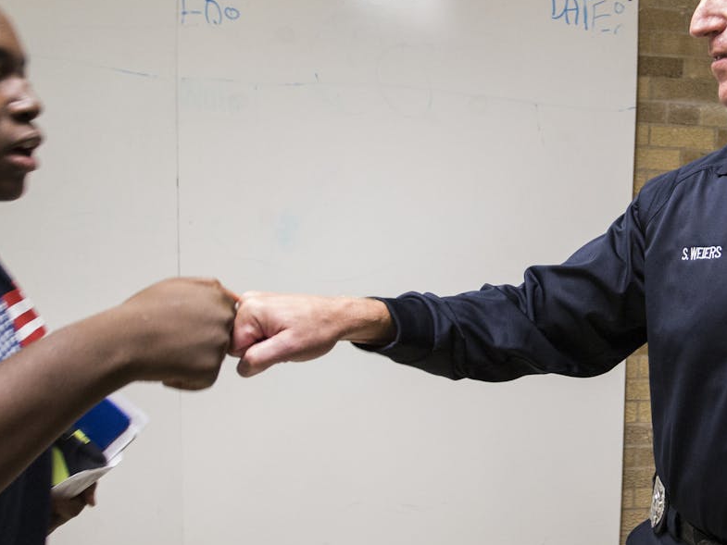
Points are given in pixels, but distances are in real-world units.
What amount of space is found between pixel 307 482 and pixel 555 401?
2.68 feet

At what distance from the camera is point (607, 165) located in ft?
8.25

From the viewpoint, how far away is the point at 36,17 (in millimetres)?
2394

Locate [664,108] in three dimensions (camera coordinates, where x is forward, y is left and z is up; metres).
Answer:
(2.56, -0.98, 0.54)

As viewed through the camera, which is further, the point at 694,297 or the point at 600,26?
the point at 600,26

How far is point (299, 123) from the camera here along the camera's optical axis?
2449 millimetres

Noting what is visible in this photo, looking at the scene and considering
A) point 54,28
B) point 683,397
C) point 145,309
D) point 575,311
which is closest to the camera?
point 145,309

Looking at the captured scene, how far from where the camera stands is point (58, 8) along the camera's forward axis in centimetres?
240

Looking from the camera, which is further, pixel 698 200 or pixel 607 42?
pixel 607 42

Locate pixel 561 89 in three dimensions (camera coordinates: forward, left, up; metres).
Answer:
(2.48, -0.62, 0.57)

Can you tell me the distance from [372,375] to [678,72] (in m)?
1.39

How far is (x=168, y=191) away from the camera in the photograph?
2441mm

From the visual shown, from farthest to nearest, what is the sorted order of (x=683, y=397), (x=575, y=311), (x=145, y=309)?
(x=575, y=311)
(x=683, y=397)
(x=145, y=309)

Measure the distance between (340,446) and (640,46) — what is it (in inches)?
62.6

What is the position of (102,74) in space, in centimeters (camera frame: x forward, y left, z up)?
(241, 73, 56)

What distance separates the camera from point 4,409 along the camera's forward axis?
664 mm

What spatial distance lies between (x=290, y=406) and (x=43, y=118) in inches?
42.5

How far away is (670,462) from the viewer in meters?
1.24

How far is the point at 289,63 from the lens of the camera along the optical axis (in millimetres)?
2436

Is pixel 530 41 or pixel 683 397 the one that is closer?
pixel 683 397

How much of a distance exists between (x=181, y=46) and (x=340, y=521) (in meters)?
1.49

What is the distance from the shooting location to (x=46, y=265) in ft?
8.02

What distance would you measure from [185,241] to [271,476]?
751 millimetres
